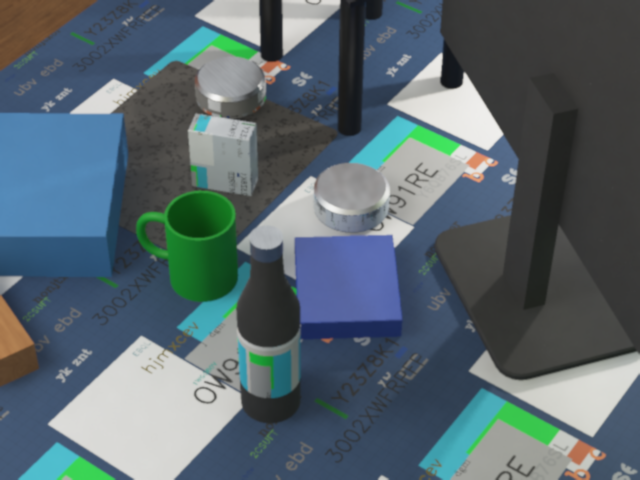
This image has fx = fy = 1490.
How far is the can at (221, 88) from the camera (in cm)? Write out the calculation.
Real size ~ 8.4 cm
Edges: (195, 88), (265, 88)
Apparent size = 265 - 195 = 70 px
Distance from the camera = focal length * real size / apparent size = 1490 * 8.4 / 70 = 178.8 cm
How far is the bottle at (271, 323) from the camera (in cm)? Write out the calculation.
Real size ~ 5.9 cm
Edges: (237, 325), (299, 322)
Apparent size = sqrt((299 - 237)**2 + (325 - 322)**2) = 62 px
Distance from the camera = focal length * real size / apparent size = 1490 * 5.9 / 62 = 141.8 cm
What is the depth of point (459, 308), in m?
1.577
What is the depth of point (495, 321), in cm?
155.1
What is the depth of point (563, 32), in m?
1.374
